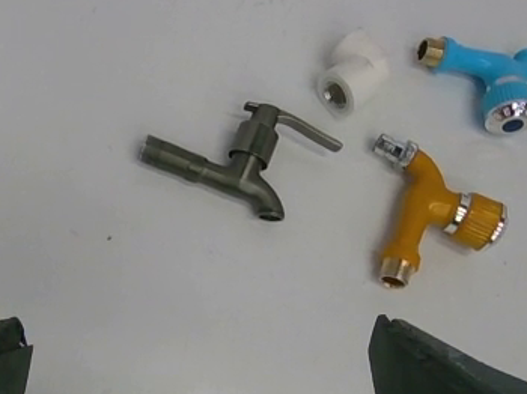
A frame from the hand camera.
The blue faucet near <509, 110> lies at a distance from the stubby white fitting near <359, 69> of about 12.5 cm.
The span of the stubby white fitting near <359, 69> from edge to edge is 5.4 cm.
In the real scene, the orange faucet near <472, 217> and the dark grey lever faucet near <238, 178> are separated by 16.4 cm, point to point.
